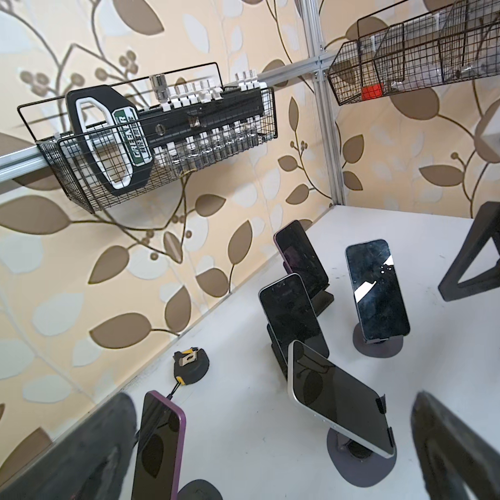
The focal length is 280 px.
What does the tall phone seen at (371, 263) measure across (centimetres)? 7.1
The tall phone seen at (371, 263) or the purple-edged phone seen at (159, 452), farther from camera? tall phone
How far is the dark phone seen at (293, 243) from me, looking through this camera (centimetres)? 55.6
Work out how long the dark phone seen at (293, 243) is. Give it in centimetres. 14.5
